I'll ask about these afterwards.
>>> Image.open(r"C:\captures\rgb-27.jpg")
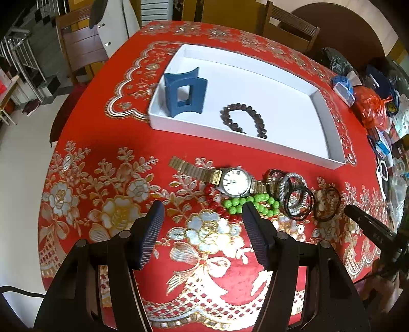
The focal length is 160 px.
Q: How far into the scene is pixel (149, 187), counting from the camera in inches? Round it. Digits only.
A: 7
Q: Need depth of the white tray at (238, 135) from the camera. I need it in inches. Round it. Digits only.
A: 7
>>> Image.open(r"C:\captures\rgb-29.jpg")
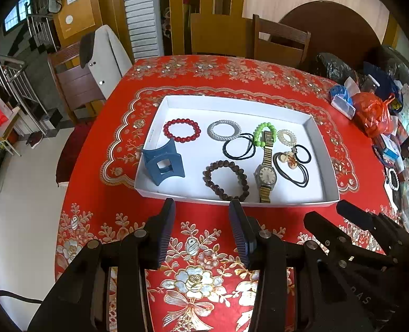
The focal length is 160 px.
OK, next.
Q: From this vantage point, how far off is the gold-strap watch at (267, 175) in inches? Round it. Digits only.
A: 10
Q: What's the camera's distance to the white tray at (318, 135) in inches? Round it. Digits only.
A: 11
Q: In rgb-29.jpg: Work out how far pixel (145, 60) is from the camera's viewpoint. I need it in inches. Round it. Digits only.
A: 19
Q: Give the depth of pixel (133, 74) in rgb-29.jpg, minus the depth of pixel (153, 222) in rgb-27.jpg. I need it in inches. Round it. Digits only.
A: 13
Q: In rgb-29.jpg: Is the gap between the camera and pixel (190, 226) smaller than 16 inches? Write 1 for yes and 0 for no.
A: 1
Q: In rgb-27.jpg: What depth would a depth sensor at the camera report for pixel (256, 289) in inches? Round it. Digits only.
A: 6
